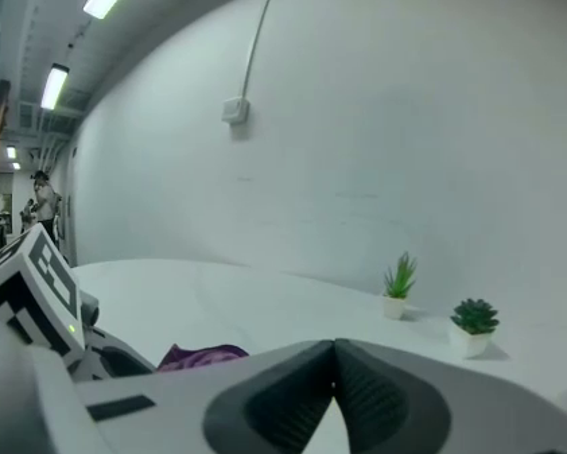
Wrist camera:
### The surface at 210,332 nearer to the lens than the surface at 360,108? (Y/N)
Y.

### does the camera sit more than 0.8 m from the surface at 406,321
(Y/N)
N.

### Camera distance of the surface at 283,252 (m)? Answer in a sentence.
The depth of the surface at 283,252 is 0.678 m.

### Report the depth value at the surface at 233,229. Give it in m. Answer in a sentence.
Looking through the camera, the surface at 233,229 is about 0.783 m away.

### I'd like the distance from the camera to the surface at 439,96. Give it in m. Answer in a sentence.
From where the picture was taken, the surface at 439,96 is about 0.419 m away.

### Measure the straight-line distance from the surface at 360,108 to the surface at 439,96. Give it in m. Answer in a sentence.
Taking depth into account, the surface at 360,108 and the surface at 439,96 are 0.243 m apart.

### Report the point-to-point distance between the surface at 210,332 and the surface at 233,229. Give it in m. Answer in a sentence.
A straight line from the surface at 210,332 to the surface at 233,229 would be 0.484 m long.

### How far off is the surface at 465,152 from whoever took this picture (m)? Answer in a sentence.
Seen from the camera, the surface at 465,152 lies at a depth of 0.393 m.

